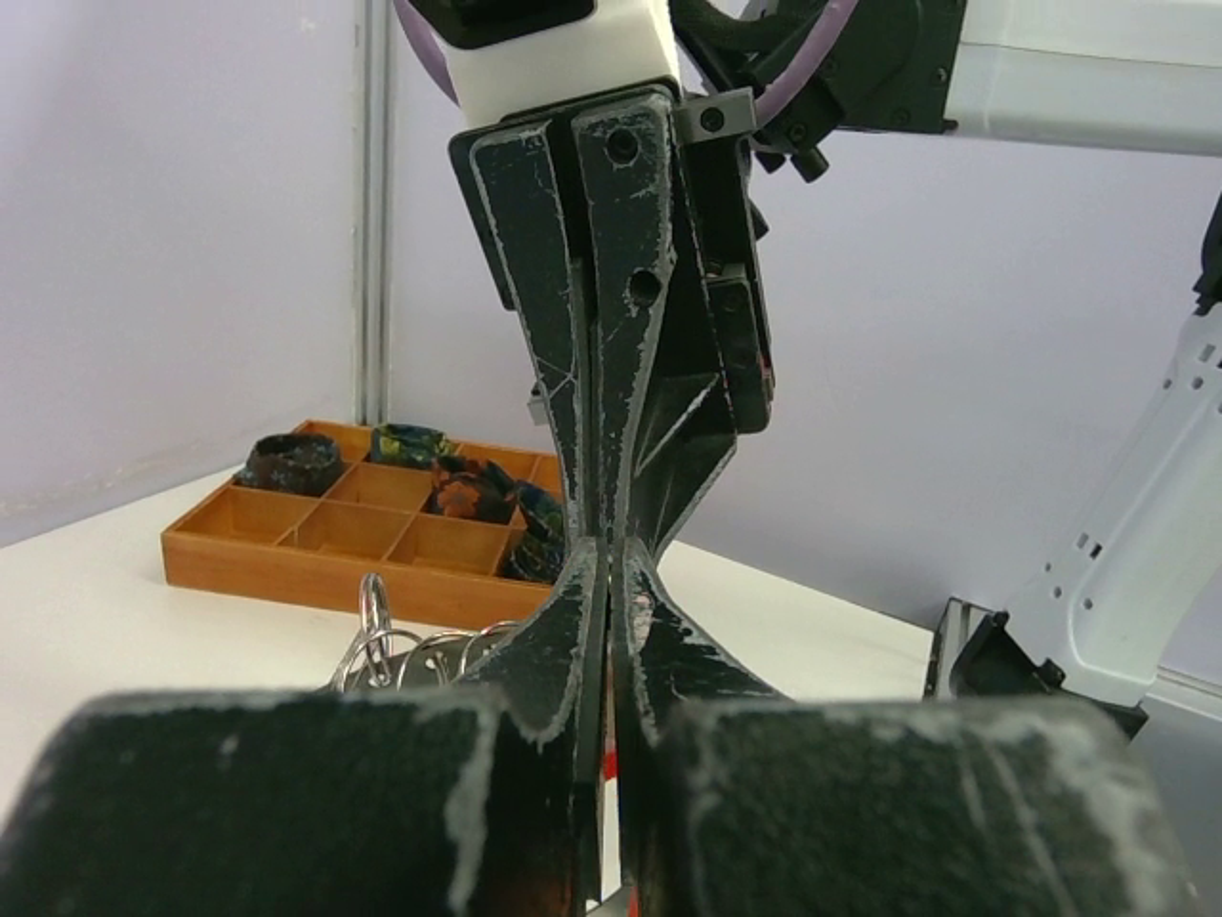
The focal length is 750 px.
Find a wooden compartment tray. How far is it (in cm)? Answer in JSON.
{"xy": [316, 572], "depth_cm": 57.5}
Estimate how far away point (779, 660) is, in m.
0.61
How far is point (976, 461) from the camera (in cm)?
69.0
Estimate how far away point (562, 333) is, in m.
0.18
